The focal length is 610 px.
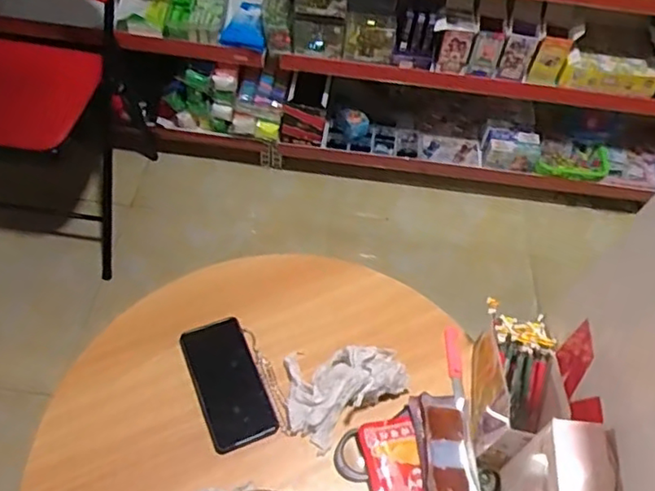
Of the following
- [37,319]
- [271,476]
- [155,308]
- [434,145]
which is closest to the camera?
[271,476]

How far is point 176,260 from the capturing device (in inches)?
66.44

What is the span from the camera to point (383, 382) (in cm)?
71.5

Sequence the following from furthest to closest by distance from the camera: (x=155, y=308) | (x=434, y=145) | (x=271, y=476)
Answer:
(x=434, y=145), (x=155, y=308), (x=271, y=476)

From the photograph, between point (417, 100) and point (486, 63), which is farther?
point (417, 100)

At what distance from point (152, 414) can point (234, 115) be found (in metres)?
1.16

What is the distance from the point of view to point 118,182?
1.68m

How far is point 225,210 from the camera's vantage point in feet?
5.81

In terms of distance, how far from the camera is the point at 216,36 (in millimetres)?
1601

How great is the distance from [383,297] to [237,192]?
3.389 feet

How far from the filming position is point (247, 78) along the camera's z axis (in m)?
1.65

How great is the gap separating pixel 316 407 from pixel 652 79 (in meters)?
1.28

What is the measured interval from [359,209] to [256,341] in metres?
1.08

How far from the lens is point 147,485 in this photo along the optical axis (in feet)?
2.19

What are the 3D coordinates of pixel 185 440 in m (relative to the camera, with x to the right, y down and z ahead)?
(-0.163, 0.224, 0.698)

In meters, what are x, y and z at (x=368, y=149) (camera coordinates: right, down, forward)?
(0.120, -0.279, 1.756)

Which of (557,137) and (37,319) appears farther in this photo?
(557,137)

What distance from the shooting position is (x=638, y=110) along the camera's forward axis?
63.75 inches

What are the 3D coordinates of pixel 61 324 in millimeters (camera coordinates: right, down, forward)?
(-655, 195, 1494)

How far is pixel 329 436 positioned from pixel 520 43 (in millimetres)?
1146

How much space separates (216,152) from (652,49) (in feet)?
3.88

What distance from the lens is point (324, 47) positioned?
1.55m

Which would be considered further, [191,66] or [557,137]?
[557,137]
